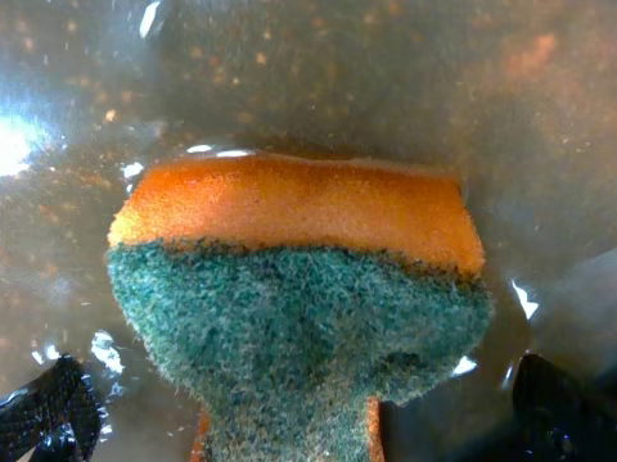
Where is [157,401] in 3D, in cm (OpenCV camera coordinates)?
(-3.5, 4.0, 9.7)

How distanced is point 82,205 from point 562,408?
0.095 meters

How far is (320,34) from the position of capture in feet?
0.211

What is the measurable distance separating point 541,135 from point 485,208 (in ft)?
0.053

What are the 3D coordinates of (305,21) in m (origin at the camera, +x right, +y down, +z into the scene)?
(0.000, -0.032, 0.063)

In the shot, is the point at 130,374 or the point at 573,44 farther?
the point at 130,374

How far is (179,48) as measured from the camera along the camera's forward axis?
2.51 inches

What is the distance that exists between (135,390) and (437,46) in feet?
0.310

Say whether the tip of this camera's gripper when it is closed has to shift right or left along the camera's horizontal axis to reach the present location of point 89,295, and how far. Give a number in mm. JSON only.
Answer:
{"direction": "left", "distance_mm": 43}

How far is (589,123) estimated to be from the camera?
0.074m

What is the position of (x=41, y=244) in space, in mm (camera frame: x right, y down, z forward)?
(-50, 3, 77)

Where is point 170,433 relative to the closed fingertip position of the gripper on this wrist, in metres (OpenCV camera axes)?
(-0.033, 0.016, 0.008)

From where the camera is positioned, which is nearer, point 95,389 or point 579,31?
point 579,31

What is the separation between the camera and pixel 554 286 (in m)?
0.091

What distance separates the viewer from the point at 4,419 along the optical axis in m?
0.067

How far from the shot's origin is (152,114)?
2.67 inches

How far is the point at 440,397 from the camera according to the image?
104mm

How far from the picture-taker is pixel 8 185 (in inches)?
2.81

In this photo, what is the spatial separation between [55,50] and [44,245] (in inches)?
1.38

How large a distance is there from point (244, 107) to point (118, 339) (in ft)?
0.185

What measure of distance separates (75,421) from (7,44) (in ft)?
0.235

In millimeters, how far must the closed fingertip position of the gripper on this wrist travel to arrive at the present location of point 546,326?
58

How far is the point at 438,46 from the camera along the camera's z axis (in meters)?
0.067

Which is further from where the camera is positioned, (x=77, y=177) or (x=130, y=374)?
(x=130, y=374)
